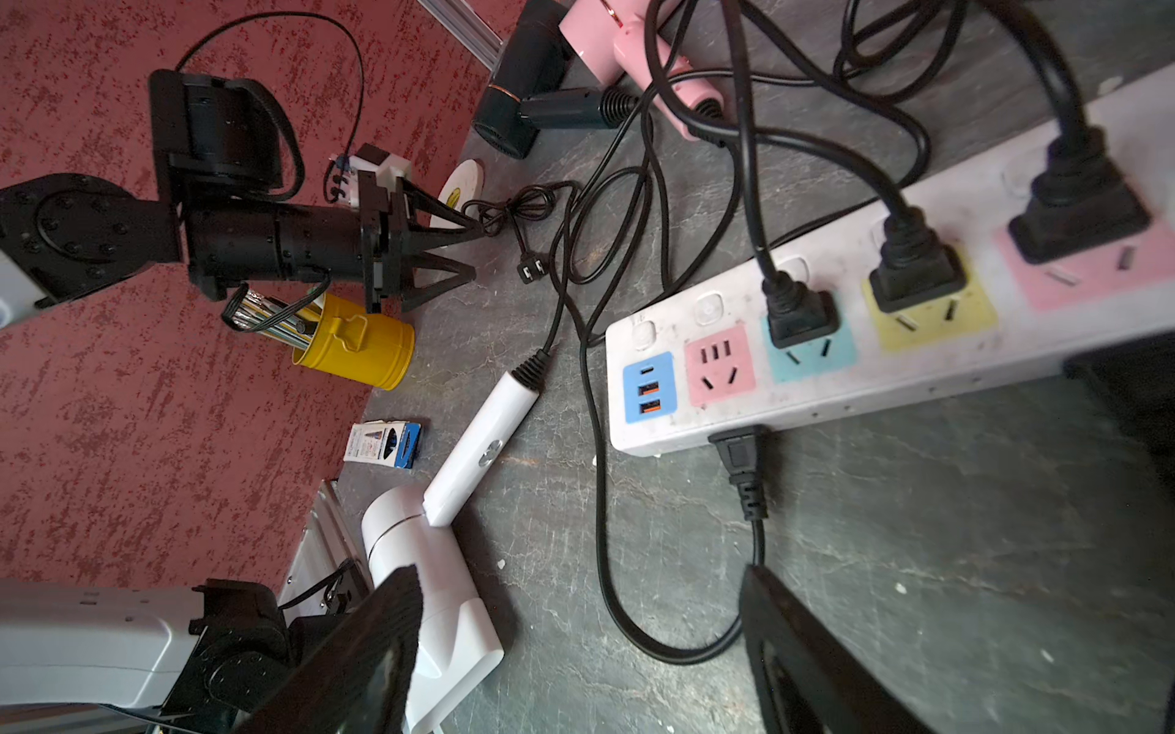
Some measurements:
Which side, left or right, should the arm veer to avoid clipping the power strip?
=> left
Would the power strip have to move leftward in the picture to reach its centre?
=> yes
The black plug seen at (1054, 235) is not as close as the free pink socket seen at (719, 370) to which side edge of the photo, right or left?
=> left
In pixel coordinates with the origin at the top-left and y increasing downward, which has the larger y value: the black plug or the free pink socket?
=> the free pink socket
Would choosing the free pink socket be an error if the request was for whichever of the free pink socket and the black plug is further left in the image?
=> no
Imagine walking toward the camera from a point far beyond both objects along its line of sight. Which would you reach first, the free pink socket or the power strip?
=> the free pink socket
